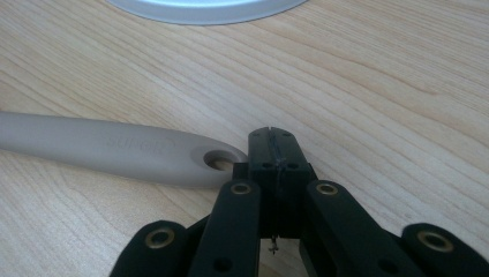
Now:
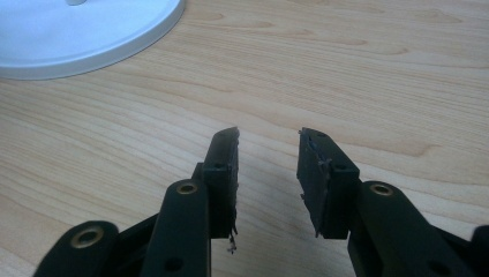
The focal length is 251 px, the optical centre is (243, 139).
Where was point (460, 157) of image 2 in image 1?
out of view
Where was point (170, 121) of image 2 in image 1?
[351, 121]
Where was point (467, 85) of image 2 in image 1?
out of view
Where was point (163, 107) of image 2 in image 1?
[339, 98]
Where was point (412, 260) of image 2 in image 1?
on the gripper
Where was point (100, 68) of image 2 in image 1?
[247, 21]
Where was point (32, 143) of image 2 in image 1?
[174, 113]
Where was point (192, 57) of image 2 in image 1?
[369, 28]
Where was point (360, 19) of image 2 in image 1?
out of view
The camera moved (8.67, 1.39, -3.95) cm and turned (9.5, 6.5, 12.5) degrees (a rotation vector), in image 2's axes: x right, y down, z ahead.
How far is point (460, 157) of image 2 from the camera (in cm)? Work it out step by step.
Same point in image 1: out of view, so can't triangulate
Depth by eye ~ 14.7 cm
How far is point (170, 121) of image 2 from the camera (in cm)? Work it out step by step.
Same point in image 1: (351, 121)
Lens distortion: small
With the camera's turn undone = (351, 121) rotated by (-9.5, -6.5, -12.5) degrees = (317, 143)
Shift in x = 317 - 170 = 147 px
Pixels from centre = 317 - 243 = 74 px
Depth = (focal length * move right - pixels from centre * move ahead) / shift = (251 * 8.67 - 74 * (-3.95)) / 147 = (2176.17 - (-292.3)) / 147 = 2468.47 / 147 = 16.8 cm
